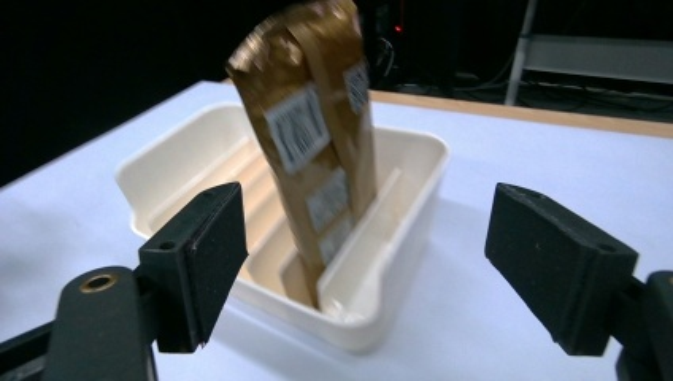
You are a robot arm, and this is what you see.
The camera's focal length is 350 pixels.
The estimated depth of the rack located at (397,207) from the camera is 11.0 in.
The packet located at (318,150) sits 7.0 in from the camera.
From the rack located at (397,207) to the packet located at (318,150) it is 4.9 in.
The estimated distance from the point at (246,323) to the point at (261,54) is 7.6 in.
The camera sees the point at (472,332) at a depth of 9.0 in.
